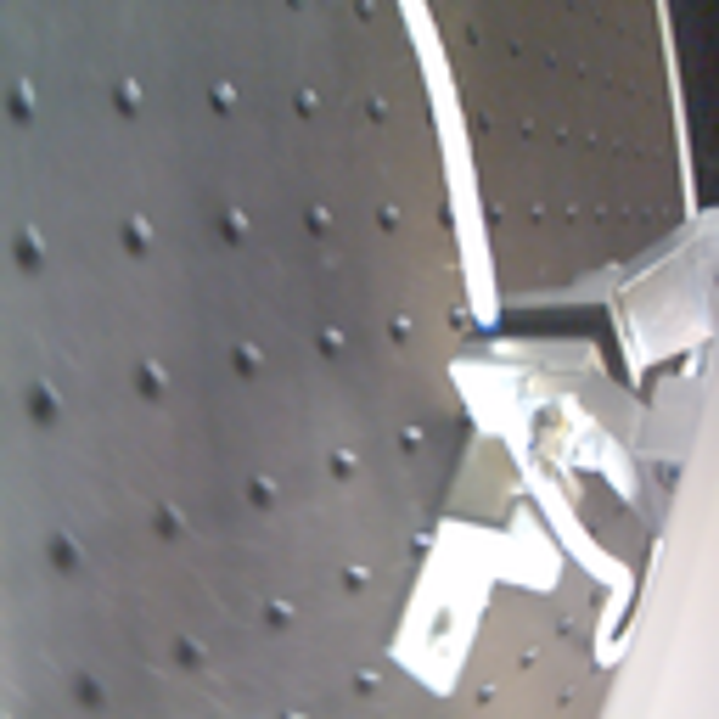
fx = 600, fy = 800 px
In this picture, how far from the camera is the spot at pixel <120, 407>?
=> Roughly 4.9 inches.
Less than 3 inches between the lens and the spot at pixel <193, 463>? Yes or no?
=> No.
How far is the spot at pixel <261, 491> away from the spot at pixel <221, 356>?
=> Roughly 1.1 inches.
